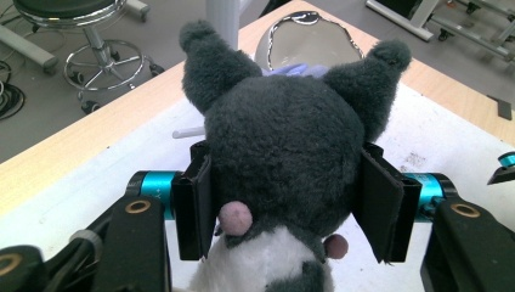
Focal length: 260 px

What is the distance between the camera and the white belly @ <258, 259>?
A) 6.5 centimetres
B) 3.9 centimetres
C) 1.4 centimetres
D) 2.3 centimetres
A)
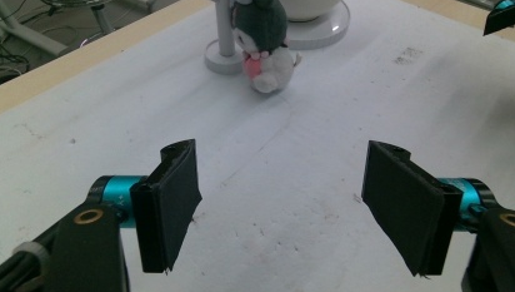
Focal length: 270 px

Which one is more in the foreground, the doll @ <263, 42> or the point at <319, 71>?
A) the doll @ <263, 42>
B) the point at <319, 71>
A)
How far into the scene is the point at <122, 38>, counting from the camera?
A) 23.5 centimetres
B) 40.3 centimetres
B)
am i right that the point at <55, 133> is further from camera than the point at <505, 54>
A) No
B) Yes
A)
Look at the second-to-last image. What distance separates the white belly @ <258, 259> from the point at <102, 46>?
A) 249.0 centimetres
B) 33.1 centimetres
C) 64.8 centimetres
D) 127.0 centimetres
D)
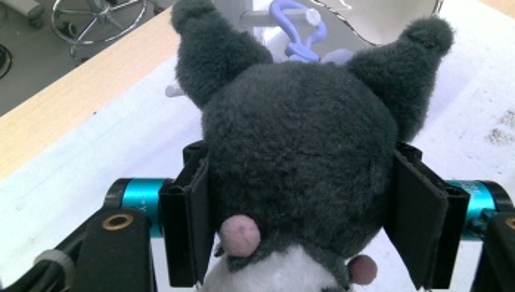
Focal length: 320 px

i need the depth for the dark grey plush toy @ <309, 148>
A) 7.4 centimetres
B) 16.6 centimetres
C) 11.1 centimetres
A)
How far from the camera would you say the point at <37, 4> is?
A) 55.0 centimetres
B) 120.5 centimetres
B)
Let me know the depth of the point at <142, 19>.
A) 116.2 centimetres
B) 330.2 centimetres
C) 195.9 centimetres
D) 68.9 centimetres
A)
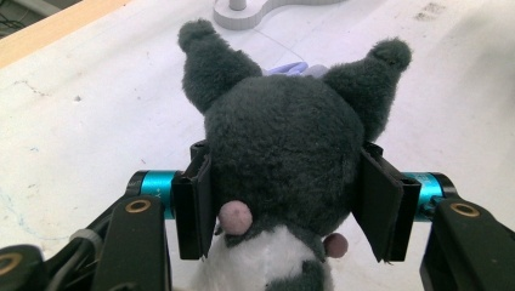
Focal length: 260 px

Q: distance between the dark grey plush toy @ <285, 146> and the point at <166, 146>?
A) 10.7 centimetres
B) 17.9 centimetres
B)
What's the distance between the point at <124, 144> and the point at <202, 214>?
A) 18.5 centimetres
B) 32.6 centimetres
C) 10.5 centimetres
A)
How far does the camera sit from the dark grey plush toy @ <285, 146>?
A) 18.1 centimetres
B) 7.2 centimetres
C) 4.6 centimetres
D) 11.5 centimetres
B)
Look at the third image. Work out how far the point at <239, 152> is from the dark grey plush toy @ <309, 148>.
1.6 centimetres
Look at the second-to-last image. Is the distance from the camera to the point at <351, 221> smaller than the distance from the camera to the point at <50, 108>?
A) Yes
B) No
A)
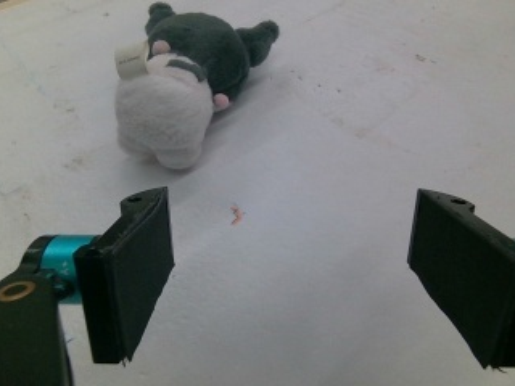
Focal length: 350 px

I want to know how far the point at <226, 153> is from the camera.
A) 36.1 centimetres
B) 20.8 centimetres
B)
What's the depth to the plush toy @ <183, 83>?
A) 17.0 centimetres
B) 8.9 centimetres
A)
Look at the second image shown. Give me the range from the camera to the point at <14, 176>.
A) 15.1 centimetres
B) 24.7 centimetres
B)
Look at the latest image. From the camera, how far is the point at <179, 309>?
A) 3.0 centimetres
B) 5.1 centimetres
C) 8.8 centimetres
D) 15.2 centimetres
D)
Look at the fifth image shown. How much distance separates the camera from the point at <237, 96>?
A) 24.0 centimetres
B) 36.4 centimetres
A)
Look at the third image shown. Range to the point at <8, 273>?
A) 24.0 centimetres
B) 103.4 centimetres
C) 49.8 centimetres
A)
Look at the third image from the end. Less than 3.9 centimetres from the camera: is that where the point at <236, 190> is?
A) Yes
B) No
B)
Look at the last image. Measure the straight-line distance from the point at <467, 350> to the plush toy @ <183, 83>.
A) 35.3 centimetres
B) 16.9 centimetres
B)
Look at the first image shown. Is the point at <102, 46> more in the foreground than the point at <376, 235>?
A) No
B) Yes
A)
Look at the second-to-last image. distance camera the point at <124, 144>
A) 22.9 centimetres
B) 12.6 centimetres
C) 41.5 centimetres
A)
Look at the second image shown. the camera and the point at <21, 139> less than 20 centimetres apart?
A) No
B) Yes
A)
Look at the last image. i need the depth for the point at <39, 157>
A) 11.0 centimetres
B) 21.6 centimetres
B)
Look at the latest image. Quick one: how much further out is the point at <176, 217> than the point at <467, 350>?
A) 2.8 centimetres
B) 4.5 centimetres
B)
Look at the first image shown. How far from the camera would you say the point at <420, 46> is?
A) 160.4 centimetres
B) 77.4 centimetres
A)
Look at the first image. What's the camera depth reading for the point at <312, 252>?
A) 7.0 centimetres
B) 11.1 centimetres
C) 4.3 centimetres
A)
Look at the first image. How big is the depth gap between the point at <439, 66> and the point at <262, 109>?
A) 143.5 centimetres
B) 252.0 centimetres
A)
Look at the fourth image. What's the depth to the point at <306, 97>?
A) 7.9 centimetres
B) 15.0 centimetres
A)
